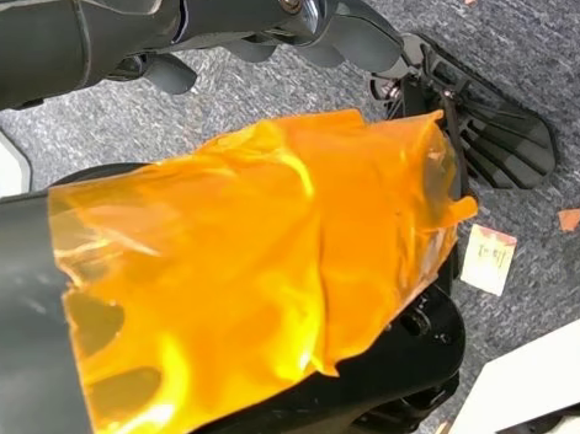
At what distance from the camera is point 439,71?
581 mm

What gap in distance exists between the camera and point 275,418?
22.0 centimetres

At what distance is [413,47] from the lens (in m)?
0.59

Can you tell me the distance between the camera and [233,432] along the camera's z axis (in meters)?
0.21
